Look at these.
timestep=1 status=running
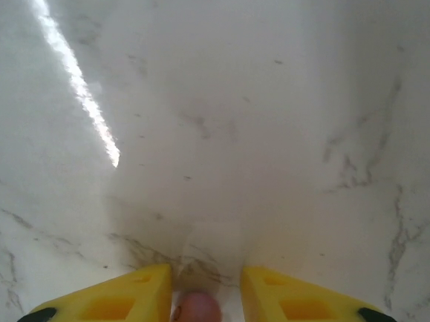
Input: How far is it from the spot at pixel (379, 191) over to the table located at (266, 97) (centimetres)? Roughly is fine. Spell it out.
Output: four centimetres
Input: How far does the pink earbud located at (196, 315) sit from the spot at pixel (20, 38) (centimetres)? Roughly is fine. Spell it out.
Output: nine centimetres
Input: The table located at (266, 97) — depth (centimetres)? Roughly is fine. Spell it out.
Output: seven centimetres
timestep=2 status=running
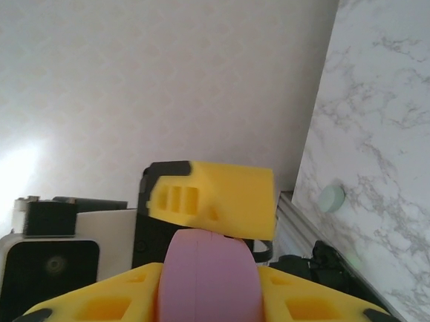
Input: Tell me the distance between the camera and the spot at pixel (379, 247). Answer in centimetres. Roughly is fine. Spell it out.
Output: forty-six centimetres
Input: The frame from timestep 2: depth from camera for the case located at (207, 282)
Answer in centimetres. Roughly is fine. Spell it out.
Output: seven centimetres
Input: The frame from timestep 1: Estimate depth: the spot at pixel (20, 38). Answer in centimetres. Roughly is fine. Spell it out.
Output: six centimetres
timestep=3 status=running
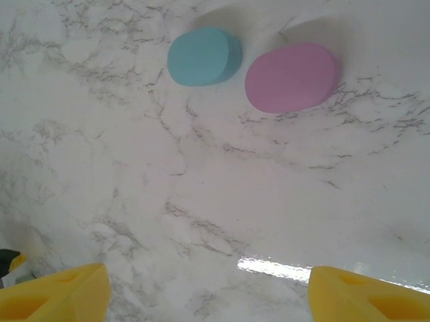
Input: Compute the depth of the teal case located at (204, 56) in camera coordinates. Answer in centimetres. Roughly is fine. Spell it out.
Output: twenty-two centimetres
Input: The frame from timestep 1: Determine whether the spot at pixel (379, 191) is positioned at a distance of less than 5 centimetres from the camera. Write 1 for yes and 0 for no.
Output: 0
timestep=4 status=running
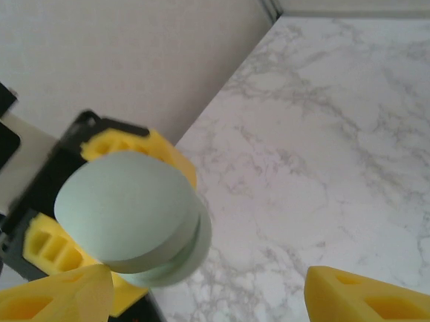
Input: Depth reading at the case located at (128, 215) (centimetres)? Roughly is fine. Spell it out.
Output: eight centimetres
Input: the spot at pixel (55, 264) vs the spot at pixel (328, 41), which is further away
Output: the spot at pixel (328, 41)
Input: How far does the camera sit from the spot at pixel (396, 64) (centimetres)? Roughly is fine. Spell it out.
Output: fifty-one centimetres
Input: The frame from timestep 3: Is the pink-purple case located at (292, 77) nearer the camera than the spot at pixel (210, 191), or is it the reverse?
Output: the pink-purple case located at (292, 77)
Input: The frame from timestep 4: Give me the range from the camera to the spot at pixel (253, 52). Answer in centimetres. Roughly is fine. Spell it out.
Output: seventy-eight centimetres
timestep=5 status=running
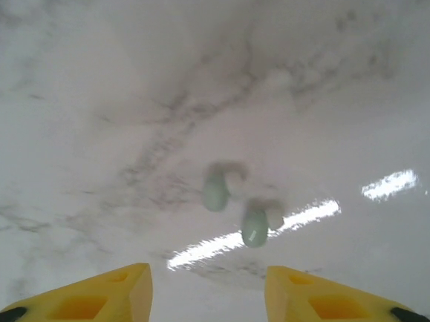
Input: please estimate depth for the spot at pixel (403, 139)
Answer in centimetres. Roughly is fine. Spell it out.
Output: fourteen centimetres
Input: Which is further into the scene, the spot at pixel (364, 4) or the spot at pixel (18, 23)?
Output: the spot at pixel (18, 23)
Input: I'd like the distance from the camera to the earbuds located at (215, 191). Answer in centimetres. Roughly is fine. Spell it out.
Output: seventeen centimetres
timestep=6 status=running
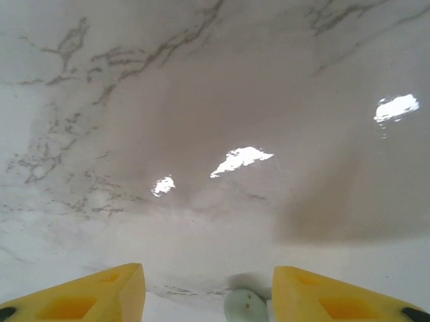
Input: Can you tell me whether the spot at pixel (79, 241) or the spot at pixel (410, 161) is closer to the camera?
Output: the spot at pixel (410, 161)
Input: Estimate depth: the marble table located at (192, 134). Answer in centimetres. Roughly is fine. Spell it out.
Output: nine centimetres
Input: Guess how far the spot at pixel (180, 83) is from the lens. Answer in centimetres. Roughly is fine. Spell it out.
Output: eight centimetres
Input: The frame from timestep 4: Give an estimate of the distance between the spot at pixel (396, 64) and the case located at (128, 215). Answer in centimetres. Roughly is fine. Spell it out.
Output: fifty-seven centimetres
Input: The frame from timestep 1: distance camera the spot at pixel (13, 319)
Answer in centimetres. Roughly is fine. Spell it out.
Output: ten centimetres
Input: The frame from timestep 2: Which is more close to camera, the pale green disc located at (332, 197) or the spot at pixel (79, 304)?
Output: the spot at pixel (79, 304)
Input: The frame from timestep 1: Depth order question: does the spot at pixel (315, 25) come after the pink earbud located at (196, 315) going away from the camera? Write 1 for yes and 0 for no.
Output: 0
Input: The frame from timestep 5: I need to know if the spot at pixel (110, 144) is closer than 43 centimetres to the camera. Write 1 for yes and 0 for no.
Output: 1
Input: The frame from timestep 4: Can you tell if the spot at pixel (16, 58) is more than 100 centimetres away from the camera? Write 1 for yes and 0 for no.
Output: 0
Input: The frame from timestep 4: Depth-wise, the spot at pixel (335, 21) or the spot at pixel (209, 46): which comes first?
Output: the spot at pixel (335, 21)
